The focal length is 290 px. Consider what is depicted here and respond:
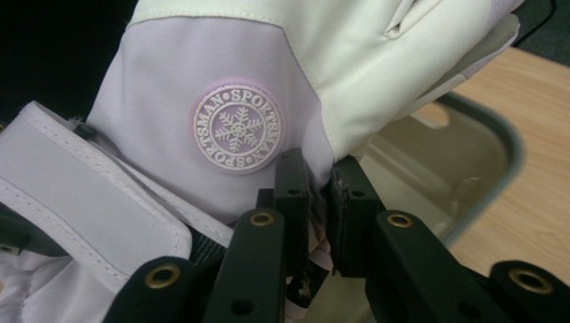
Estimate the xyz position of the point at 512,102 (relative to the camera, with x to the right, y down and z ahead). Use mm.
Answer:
(237, -61, 299)

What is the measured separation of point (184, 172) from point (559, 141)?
0.33 m

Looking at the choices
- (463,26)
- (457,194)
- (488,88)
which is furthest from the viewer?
(488,88)

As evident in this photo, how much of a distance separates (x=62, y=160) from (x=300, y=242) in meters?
0.08

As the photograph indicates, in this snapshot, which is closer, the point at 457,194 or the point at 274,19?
the point at 274,19

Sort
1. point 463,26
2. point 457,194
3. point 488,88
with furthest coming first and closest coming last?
point 488,88
point 457,194
point 463,26

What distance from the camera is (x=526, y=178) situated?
9.93 inches

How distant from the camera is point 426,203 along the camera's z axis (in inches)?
9.86

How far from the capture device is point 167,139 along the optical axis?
0.10 meters

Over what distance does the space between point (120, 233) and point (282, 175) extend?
5.5 centimetres

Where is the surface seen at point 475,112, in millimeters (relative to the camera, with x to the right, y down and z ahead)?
(130, -34, 197)

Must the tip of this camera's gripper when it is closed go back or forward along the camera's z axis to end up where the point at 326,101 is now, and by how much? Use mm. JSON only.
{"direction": "back", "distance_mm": 18}

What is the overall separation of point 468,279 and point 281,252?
3.5 cm

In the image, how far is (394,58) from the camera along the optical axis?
3.39 inches

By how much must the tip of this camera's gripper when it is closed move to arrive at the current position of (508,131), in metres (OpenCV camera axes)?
(0.131, -0.028, 0.068)

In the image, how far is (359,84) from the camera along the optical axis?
0.09 m

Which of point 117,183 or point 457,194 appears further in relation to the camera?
point 457,194

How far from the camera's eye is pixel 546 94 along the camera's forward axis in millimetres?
298

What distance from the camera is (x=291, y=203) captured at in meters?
0.08

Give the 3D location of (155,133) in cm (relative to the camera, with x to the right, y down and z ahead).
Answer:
(-4.2, -0.9, 9.6)

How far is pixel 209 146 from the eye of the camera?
0.310 feet

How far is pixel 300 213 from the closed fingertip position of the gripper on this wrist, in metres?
0.04

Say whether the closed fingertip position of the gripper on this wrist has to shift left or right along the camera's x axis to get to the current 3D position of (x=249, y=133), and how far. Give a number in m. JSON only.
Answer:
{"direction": "left", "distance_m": 0.020}

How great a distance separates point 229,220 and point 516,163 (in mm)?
170

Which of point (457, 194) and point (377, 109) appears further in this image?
point (457, 194)

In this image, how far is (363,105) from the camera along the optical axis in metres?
0.09

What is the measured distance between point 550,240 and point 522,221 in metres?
0.02
